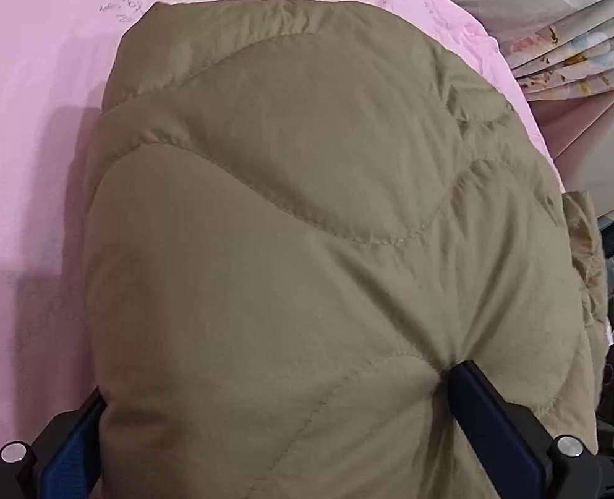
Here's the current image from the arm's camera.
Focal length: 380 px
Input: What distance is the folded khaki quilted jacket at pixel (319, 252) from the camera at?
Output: 92 millimeters
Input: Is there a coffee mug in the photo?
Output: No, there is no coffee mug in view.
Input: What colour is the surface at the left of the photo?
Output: The surface at the left is pink.
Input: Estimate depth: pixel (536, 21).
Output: 670 millimeters
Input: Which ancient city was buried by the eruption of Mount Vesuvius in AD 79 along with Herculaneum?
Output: Pompeii was buried along with Herculaneum.
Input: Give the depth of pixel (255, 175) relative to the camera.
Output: 94 millimeters
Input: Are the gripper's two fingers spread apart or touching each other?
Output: The two fingers are spread apart.
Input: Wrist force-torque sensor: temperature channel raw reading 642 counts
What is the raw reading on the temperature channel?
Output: The temperature channel reads 642 counts.
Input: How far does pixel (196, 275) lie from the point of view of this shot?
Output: 80 millimeters
